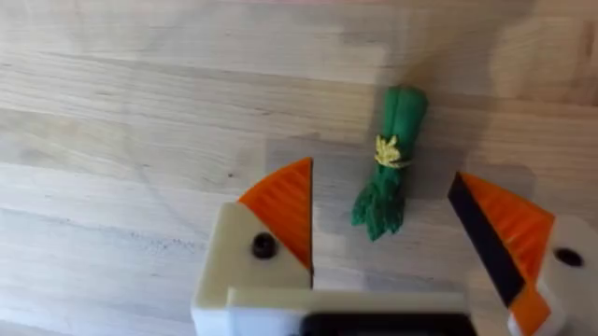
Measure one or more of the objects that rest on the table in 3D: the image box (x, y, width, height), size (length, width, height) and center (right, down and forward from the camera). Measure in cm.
1. green toy vegetable bundle: [351, 86, 77, 155]; [9.4, 3.2, 2.6]; [5.9, -0.4, 21.6] cm

